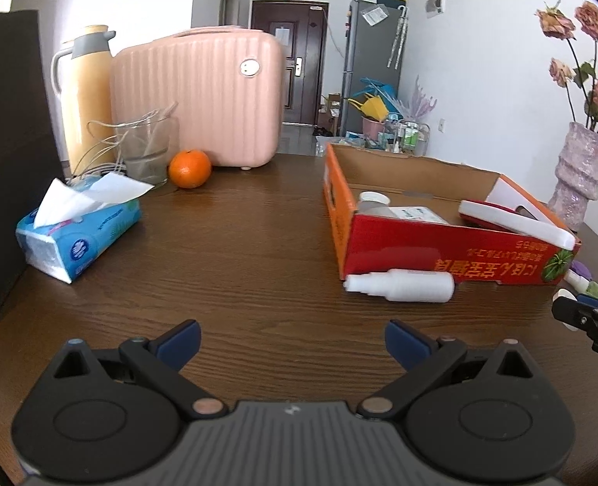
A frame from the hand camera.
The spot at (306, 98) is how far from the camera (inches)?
Estimated at 168.2 in.

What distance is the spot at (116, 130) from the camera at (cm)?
About 35.4 cm from the camera.

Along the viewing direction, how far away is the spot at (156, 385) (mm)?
Estimated at 64 mm.

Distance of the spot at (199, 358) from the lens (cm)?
That's 18.4 cm.

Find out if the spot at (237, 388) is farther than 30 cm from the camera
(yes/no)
no

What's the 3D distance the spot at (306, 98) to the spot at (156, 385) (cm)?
They're about 482.8 cm apart.

